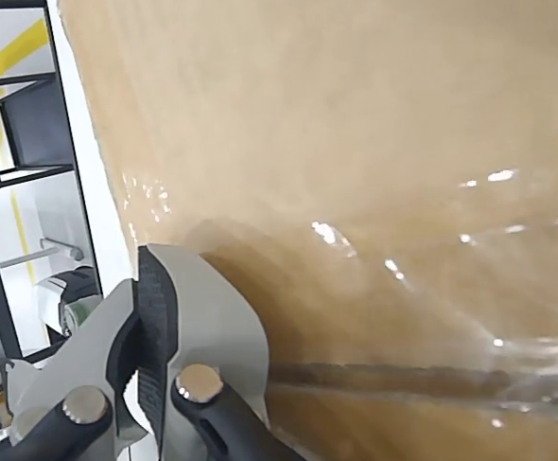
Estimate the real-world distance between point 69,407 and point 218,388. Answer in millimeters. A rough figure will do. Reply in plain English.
Between point 69,407 and point 218,388, the distance is 27 mm.
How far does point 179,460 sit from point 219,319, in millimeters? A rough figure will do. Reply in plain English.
distance from point 219,319 to point 179,460 is roughly 28 mm
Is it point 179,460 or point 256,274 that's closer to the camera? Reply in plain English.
Between point 179,460 and point 256,274, the lens is nearest to point 179,460.
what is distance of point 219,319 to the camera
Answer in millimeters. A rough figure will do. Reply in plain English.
The camera sees point 219,319 at a depth of 92 mm.
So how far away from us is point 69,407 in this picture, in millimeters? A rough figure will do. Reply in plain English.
From where the picture was taken, point 69,407 is about 72 mm away.
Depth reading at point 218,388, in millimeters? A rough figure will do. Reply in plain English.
From the lens, point 218,388 is about 80 mm away.
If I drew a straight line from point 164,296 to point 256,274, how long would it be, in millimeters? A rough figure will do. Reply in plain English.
The distance from point 164,296 to point 256,274 is 21 mm.
